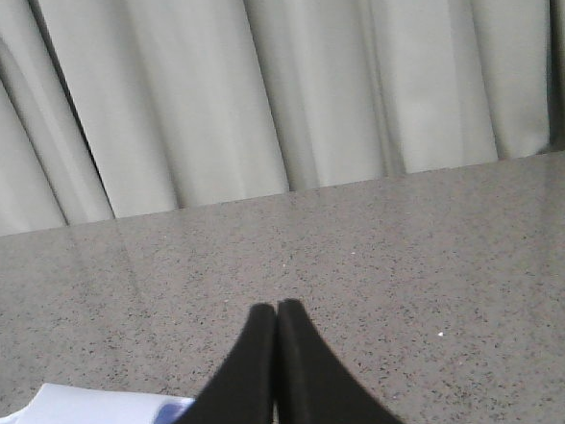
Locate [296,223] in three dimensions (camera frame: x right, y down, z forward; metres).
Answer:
(0.017, 0.014, 0.579)

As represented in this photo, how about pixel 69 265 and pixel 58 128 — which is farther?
pixel 58 128

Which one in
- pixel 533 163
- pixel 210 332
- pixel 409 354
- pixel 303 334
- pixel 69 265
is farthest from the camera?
pixel 533 163

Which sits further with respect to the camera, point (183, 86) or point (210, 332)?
point (183, 86)

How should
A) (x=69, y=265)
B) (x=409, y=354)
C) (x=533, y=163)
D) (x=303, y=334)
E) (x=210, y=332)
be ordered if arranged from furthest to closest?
1. (x=533, y=163)
2. (x=69, y=265)
3. (x=210, y=332)
4. (x=409, y=354)
5. (x=303, y=334)

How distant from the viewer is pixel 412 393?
31.5 centimetres

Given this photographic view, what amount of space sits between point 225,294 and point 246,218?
0.17 m

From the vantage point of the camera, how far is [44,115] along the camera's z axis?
64.0 cm

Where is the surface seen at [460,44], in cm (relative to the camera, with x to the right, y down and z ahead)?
(22.7, -21.3, 60.6)

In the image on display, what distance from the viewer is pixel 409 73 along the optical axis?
0.62 m

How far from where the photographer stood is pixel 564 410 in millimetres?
285

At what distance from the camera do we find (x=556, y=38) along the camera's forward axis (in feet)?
2.04

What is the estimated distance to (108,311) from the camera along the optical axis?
47.1 centimetres

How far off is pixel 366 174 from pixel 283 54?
203 millimetres

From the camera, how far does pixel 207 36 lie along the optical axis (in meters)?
0.60

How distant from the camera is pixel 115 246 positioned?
0.61 m

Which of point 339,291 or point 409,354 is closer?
point 409,354

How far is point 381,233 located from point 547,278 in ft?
0.55

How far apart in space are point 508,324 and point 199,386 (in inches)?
9.33

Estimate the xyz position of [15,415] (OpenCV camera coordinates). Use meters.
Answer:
(-0.180, 0.138, 0.319)

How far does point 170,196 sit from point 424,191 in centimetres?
35.7

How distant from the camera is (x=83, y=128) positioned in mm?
659

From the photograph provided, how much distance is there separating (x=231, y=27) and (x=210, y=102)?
0.338ft
